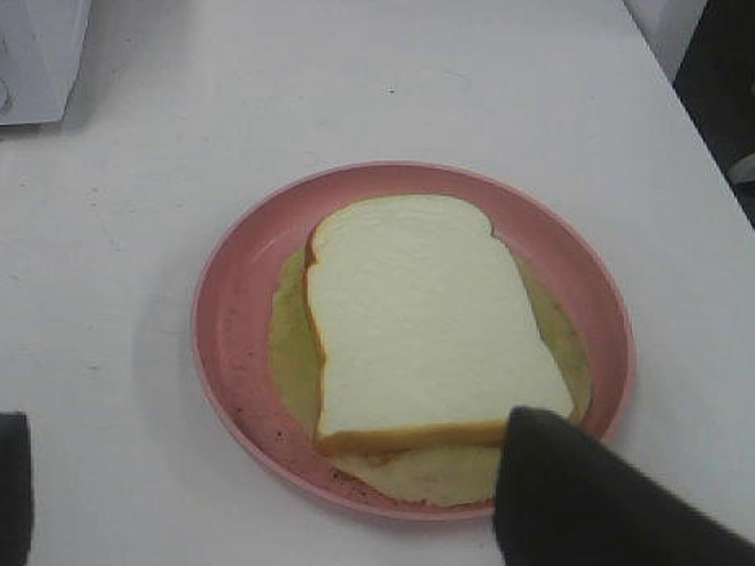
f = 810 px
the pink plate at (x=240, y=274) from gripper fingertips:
319 millimeters
